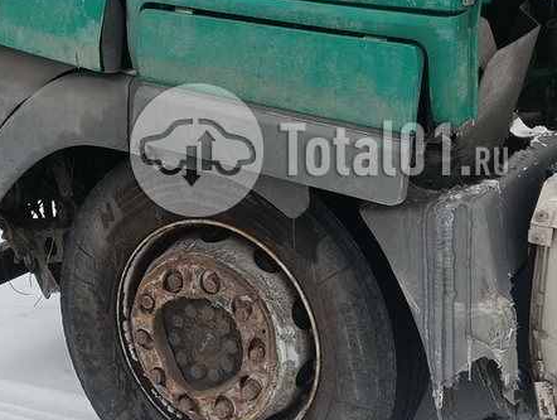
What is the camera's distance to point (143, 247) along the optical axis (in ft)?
9.25

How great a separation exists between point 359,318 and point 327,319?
0.31ft

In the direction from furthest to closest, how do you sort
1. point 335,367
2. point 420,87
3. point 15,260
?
point 15,260 > point 335,367 > point 420,87

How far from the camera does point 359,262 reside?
8.23ft

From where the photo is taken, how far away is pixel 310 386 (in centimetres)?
270

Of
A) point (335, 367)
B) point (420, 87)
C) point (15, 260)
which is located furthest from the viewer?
point (15, 260)

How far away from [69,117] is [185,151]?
1.43 ft

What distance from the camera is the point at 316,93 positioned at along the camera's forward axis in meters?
2.35

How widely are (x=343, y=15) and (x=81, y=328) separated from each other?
4.47ft

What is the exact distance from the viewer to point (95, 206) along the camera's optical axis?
9.51 ft

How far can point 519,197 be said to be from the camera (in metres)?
2.44

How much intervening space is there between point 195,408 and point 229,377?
0.49 feet

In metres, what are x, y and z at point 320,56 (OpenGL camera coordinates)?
(0.10, 0.38, -2.33)

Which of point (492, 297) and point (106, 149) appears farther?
point (106, 149)

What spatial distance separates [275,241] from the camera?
2593 millimetres

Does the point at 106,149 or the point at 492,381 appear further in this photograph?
the point at 106,149

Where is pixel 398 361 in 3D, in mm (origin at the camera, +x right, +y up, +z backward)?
(325, -406, -2595)

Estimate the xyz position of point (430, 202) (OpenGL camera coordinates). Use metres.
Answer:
(0.37, 0.02, -2.31)

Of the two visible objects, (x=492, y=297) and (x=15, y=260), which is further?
(x=15, y=260)

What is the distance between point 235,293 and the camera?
2657 mm

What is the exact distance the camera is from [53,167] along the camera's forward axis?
320cm

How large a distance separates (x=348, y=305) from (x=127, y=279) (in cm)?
73

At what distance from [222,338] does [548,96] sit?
1.29 meters
